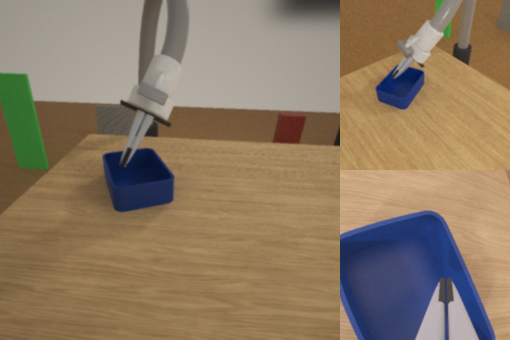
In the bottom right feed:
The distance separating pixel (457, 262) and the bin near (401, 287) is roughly 2.9 in.
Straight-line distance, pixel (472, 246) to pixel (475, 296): 4.1 in.
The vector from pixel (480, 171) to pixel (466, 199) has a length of 4.5 in.
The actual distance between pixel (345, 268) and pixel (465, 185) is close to 9.9 in.
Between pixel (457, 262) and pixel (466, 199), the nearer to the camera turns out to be pixel (457, 262).
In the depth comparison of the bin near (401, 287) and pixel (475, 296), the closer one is pixel (475, 296).
